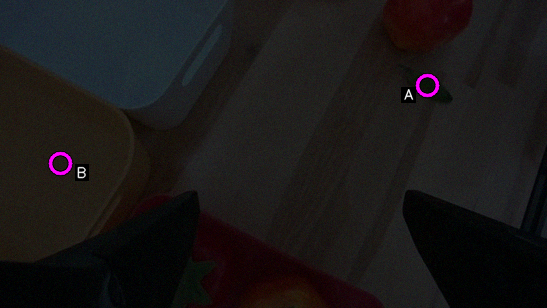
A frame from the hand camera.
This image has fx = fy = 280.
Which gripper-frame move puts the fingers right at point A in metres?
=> 0.149 right; 0.028 up; 0.202 forward
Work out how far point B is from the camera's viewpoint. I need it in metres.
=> 0.238
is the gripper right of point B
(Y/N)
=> Y
